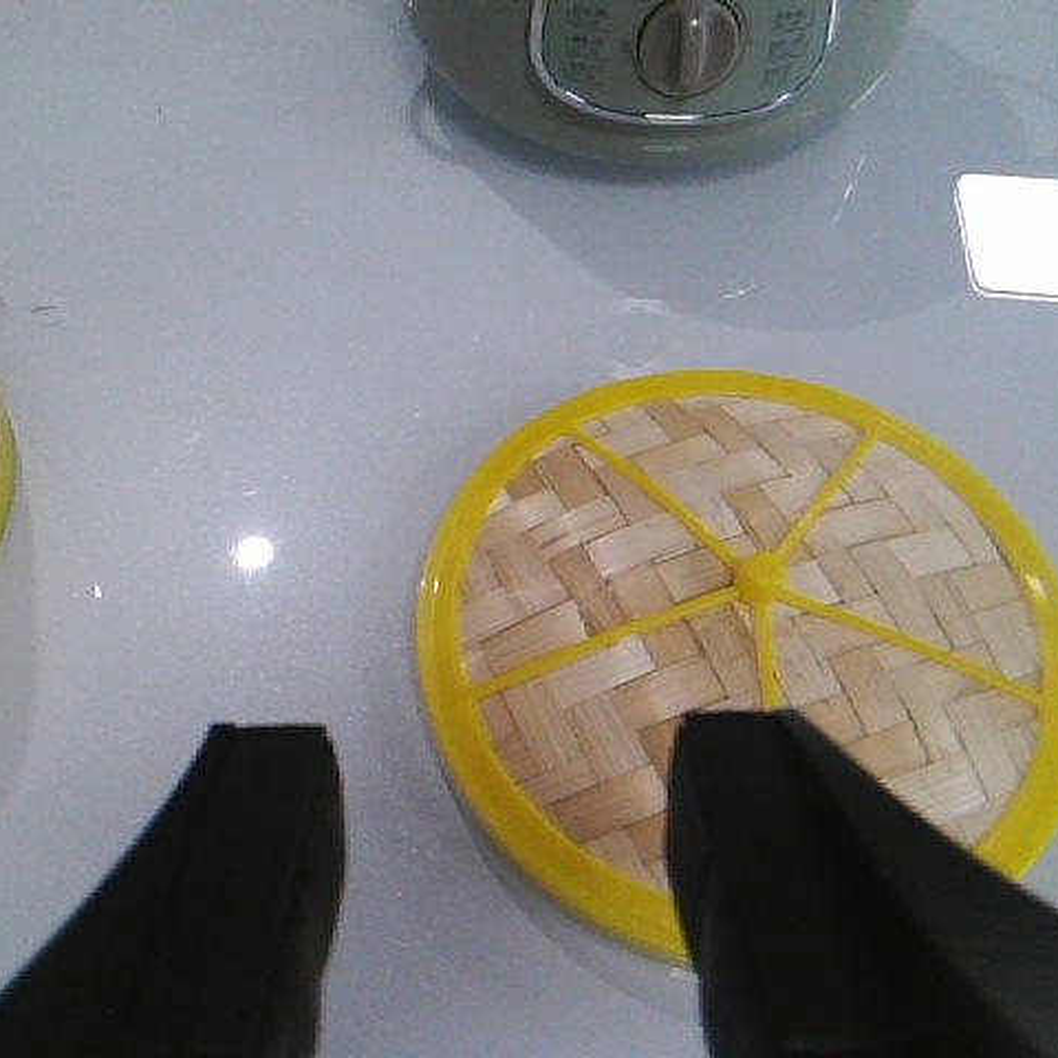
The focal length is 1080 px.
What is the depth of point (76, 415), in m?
0.434
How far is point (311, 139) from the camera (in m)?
0.524
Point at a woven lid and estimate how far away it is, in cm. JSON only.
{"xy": [752, 638], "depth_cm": 34.2}
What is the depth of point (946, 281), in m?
0.478
